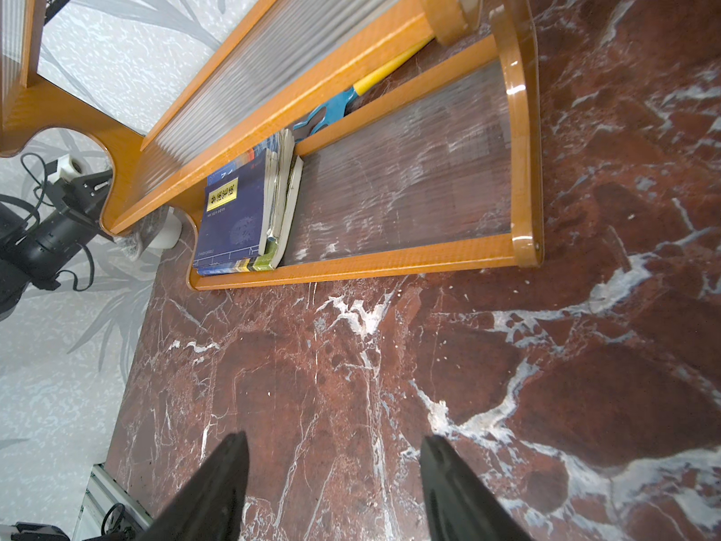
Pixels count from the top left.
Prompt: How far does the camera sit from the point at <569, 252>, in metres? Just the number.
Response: 0.208

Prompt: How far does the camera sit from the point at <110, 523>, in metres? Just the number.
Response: 0.451

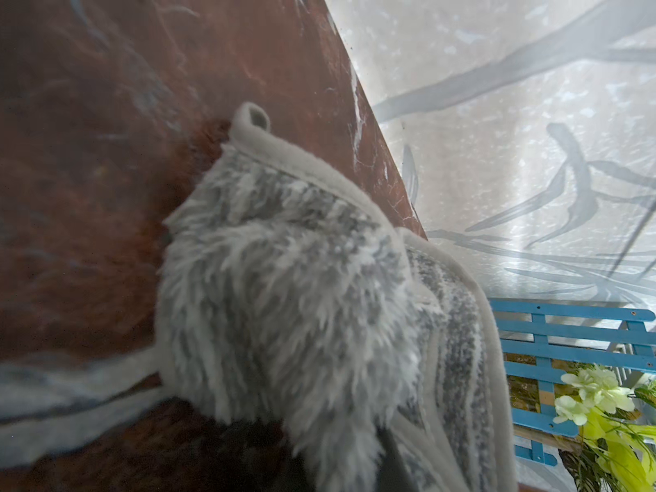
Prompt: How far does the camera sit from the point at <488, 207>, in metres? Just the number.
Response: 0.323

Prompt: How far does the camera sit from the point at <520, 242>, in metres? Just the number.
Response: 0.371

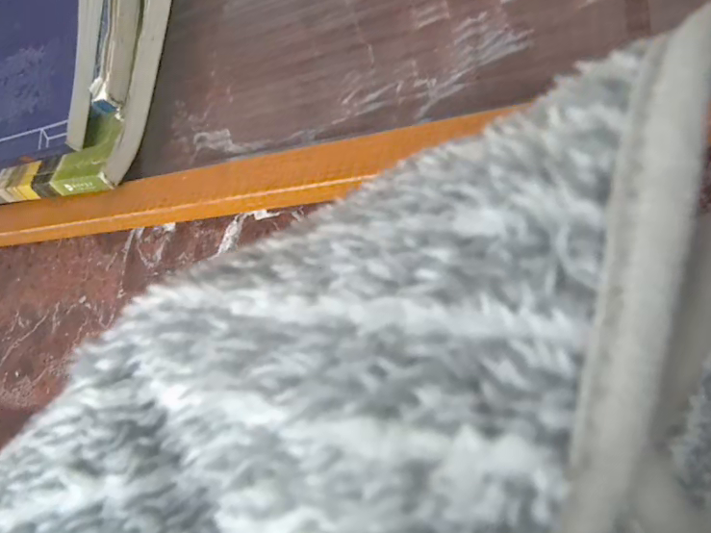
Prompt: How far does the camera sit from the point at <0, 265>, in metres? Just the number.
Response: 0.369

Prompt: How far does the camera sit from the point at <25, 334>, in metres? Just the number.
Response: 0.341

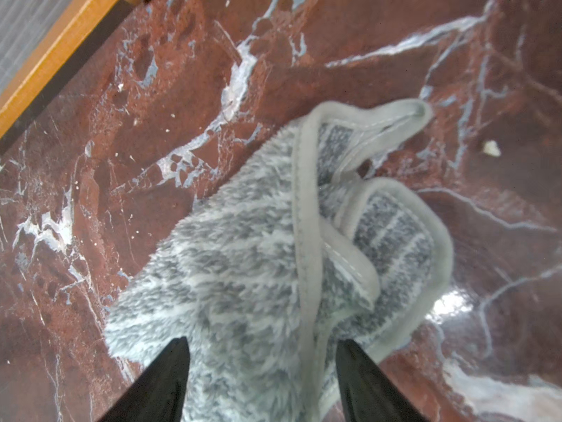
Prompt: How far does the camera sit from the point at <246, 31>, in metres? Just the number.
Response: 0.123

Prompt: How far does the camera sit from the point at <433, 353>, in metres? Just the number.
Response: 0.109

